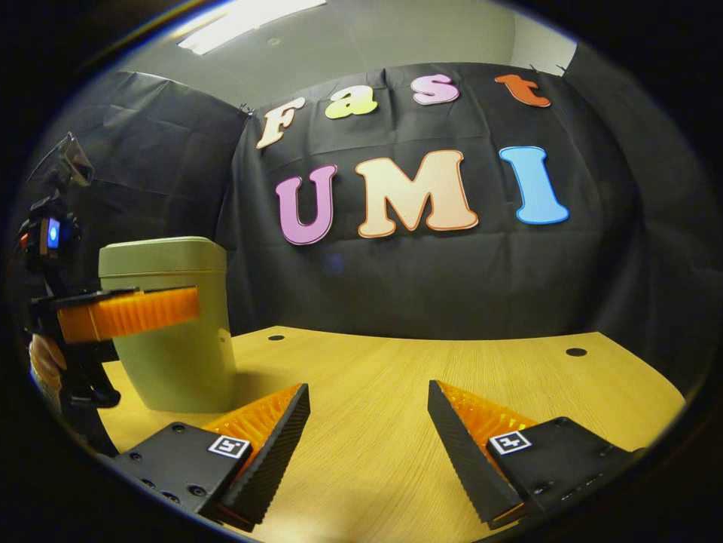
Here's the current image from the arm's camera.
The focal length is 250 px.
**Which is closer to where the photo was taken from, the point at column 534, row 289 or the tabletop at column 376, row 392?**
the tabletop at column 376, row 392

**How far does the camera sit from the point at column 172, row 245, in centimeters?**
23.7 cm

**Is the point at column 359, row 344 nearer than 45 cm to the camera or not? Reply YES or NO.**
NO

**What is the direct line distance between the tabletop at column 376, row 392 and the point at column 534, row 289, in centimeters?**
52.1 cm

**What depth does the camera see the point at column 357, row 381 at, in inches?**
16.6 in

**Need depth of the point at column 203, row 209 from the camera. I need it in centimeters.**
91.4 cm

